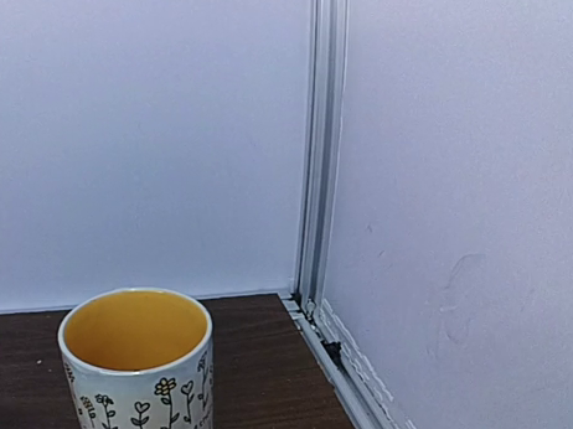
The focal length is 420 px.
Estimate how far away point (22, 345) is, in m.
0.404
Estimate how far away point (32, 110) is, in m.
0.394
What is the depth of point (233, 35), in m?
0.400
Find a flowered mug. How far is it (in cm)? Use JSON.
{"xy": [137, 345], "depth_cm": 27.6}
